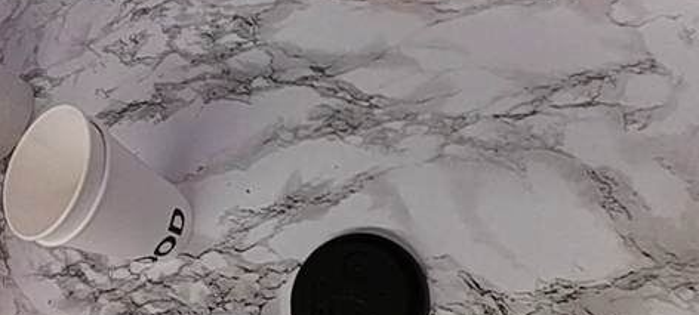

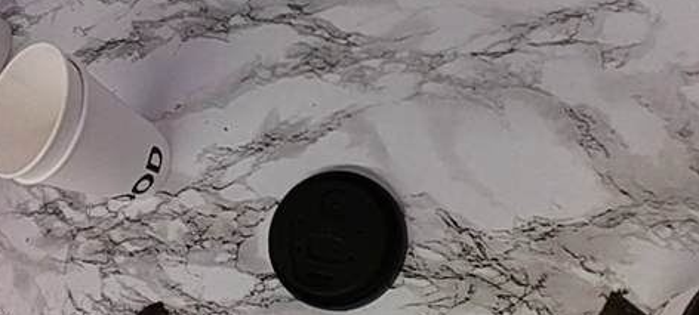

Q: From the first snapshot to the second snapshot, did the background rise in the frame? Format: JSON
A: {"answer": "yes"}
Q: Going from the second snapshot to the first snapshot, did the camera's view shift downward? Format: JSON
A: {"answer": "no"}
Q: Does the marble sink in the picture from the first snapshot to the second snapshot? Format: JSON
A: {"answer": "no"}
